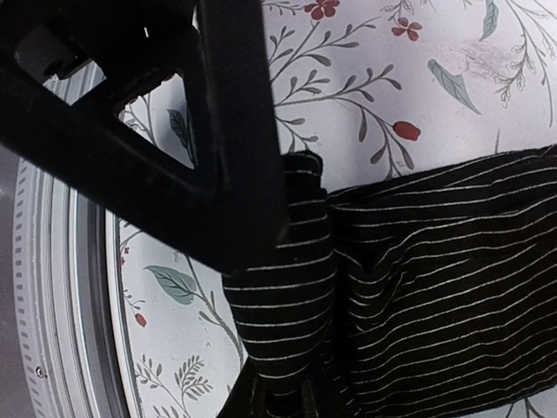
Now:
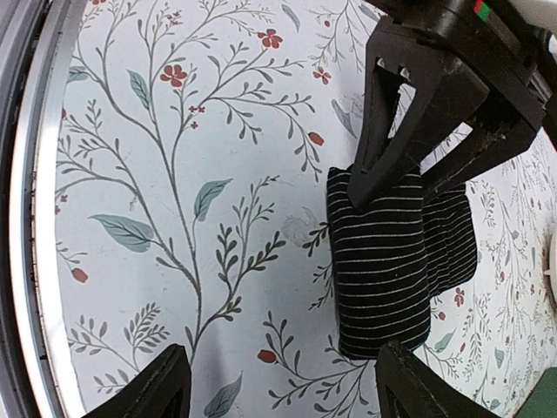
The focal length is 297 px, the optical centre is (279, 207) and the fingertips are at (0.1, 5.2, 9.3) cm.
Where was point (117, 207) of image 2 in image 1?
[165, 258]
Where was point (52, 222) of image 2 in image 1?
[120, 271]
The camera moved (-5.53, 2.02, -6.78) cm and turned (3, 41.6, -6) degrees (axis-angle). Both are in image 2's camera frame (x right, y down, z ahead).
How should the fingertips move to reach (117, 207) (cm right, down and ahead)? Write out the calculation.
Same point in image 1: (165, 258)
Lens distortion: large, but it mostly cancels out here
Corrected for the turn = (165, 258) rotated by (-3, -41.6, 6) degrees = (-318, 293)
Shift in x = -318 - 117 = -435 px
Pixels from centre = -318 - 279 = -597 px
Depth = (focal length · move right - pixels from centre · move ahead) / shift = (297 · (-5.53) - (-597) · (-6.78)) / (-435) = (-1642.41 - 4047.66) / (-435) = -5690.07 / (-435) = 13.1 cm
Right of the camera ≈ -8.0 cm
Down from the camera ≈ 0.0 cm
From the fingertips = (right, down, depth) - fingertips = (-8.0, 0.0, 13.1) - (0.1, 5.2, 9.3) = (-8.1, -5.2, 3.8) cm
If I closed now, would that point be between the fingertips? no
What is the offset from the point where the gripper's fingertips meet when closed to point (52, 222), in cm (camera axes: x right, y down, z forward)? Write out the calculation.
Same point in image 1: (120, 271)
Lens distortion: large, but it mostly cancels out here
Corrected for the turn = (120, 271) rotated by (-3, -41.6, 6) degrees = (-575, 337)
Shift in x = -575 - 52 = -627 px
Pixels from centre = -575 - 279 = -854 px
Depth = (focal length · move right - pixels from centre · move ahead) / shift = (297 · (-5.53) - (-854) · (-6.78)) / (-627) = (-1642.41 - 5790.12) / (-627) = -7432.53 / (-627) = 11.9 cm
Right of the camera ≈ -11.4 cm
Down from the camera ≈ 0.8 cm
From the fingertips = (right, down, depth) - fingertips = (-11.4, 0.8, 11.9) - (0.1, 5.2, 9.3) = (-11.5, -4.4, 2.6) cm
If I closed now, would that point be between the fingertips? no
